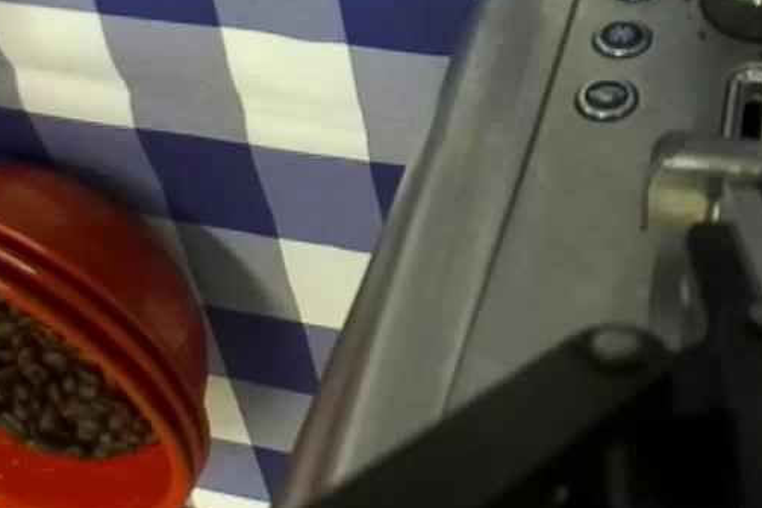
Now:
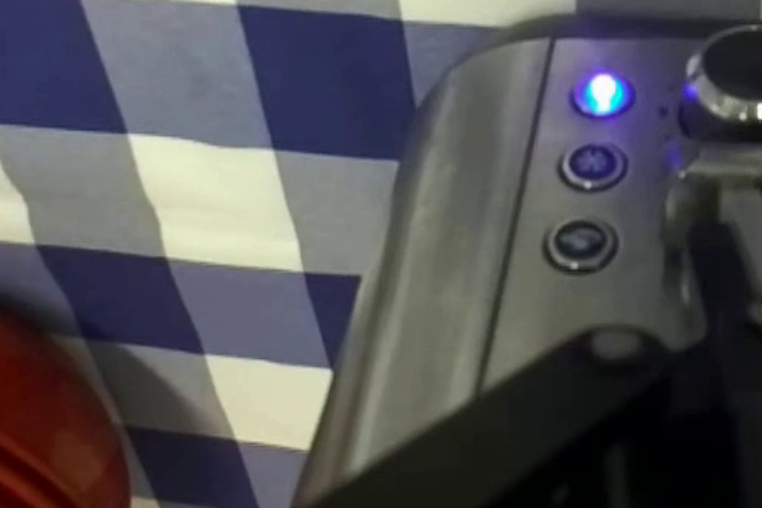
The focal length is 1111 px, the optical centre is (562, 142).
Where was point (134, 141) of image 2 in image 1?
[225, 34]
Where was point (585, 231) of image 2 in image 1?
[611, 88]
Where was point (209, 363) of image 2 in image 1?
[282, 246]
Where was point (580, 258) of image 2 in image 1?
[606, 109]
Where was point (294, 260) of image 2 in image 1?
[361, 149]
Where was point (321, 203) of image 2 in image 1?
[387, 96]
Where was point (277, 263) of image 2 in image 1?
[347, 151]
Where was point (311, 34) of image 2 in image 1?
out of view
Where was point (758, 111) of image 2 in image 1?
out of view
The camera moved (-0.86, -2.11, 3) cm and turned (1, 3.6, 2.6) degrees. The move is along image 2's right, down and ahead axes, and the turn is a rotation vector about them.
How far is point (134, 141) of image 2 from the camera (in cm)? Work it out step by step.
In image 1: (225, 34)
Lens distortion: small
Corrected for the turn = (225, 34) rotated by (-1, -3.6, -2.6) degrees = (144, 69)
Shift in y = 69 - 141 = -72 px
Pixels from centre = 69 - 142 = -73 px
Depth = (focal length * move down - pixels from centre * move ahead) / shift = (1111 * (-2.11) - (-73) * 3) / (-72) = (-2344.21 - (-219)) / (-72) = -2125.21 / (-72) = 29.5 cm
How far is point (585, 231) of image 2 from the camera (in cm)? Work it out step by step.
In image 1: (611, 88)
Lens distortion: small
Corrected for the turn = (611, 88) rotated by (-1, -3.6, -2.6) degrees = (539, 107)
Shift in y = 107 - 231 = -124 px
Pixels from centre = 107 - 142 = -35 px
Depth = (focal length * move down - pixels from centre * move ahead) / shift = (1111 * (-2.11) - (-35) * 3) / (-124) = (-2344.21 - (-105)) / (-124) = -2239.21 / (-124) = 18.1 cm
